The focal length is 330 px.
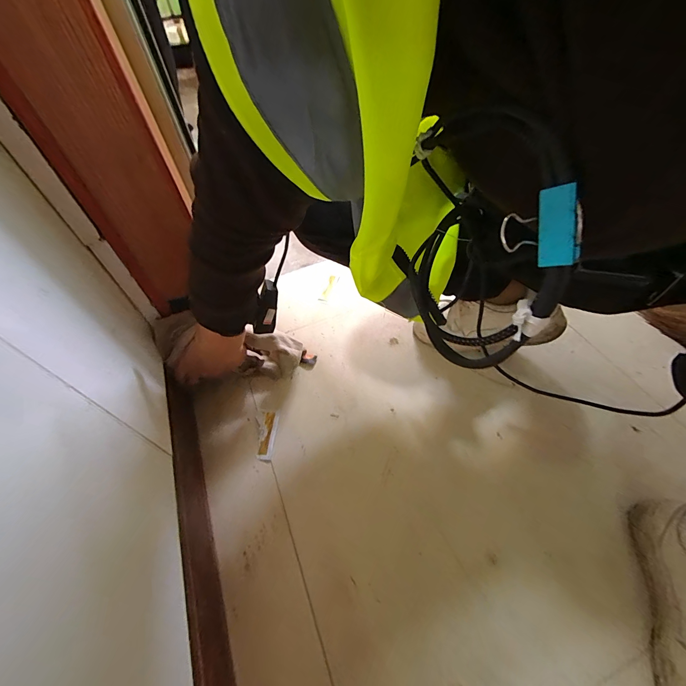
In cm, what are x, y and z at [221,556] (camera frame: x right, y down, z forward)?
(-15.9, 28.0, 42.7)

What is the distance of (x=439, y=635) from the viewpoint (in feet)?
1.22

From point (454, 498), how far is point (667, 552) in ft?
0.73

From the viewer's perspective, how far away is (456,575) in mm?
401

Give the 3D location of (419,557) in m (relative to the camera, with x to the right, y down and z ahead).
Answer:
(0.099, 0.277, 0.419)

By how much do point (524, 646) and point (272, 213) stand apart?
51.8 cm

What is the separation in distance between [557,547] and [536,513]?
0.138 feet

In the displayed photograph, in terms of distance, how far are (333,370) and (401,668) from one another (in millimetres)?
398

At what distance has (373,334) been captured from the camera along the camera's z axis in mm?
647

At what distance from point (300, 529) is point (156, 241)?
421 mm

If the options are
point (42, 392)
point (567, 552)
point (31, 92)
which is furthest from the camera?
point (42, 392)

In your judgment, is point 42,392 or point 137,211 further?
point 42,392

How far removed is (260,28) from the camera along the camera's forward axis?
0.13 meters

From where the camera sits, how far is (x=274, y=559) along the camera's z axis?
1.396 feet

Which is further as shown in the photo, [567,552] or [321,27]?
[567,552]

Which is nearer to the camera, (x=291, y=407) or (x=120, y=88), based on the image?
(x=120, y=88)

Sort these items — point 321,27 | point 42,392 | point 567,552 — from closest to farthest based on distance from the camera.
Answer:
point 321,27
point 567,552
point 42,392

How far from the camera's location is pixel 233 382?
23.62 inches

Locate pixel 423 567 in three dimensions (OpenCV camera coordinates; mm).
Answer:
(102, 284, 412)

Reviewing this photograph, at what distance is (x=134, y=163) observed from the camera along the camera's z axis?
33.8 centimetres

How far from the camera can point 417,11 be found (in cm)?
11.1

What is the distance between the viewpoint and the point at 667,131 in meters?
0.15

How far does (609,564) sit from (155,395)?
1.925ft
